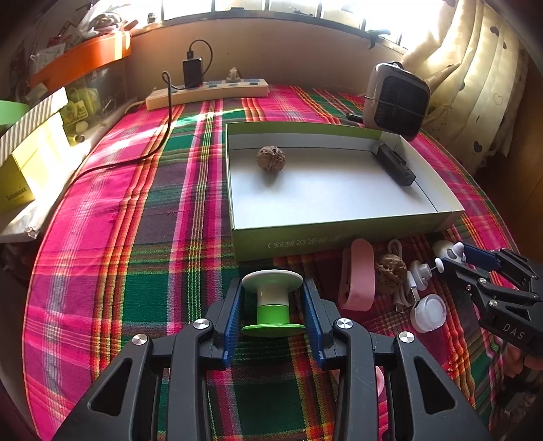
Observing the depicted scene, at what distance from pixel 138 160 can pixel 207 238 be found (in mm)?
156

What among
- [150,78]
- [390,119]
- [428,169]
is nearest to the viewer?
[428,169]

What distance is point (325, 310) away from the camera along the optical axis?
0.087 m

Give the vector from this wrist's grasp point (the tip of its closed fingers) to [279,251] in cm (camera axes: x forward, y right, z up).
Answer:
(0.7, 0.5, 2.1)

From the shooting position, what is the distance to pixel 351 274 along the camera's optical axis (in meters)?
0.119

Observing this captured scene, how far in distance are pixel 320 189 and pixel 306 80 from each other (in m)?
0.471

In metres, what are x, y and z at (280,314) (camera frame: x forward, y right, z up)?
(0.097, 0.004, -0.041)

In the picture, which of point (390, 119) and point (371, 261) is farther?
point (390, 119)

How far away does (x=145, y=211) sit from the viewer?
16.3cm

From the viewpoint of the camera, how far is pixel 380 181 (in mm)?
214

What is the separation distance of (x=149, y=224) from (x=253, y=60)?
51.2 centimetres

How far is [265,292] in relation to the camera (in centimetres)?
10.4

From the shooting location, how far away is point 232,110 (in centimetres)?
30.2

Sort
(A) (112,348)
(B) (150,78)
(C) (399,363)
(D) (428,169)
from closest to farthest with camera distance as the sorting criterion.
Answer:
(C) (399,363) < (A) (112,348) < (D) (428,169) < (B) (150,78)

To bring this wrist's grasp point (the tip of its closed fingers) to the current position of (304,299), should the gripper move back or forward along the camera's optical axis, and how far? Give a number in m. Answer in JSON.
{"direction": "back", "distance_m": 0.026}

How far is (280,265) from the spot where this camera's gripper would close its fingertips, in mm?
18

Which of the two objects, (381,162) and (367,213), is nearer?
(367,213)

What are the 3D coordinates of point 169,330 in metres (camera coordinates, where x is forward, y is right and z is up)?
(0.110, -0.065, -0.063)

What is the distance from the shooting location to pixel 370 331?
119 millimetres

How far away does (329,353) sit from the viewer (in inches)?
2.59

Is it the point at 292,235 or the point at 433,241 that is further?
the point at 433,241

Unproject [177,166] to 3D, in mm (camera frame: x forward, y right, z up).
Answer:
(202, -102, 69)

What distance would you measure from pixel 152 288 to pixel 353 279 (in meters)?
0.133

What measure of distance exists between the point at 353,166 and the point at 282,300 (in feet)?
0.613

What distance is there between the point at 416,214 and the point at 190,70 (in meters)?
0.437

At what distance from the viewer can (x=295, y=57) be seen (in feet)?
1.364

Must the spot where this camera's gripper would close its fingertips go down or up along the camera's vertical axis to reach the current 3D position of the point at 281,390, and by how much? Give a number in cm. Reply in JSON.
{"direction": "down", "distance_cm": 5.8}
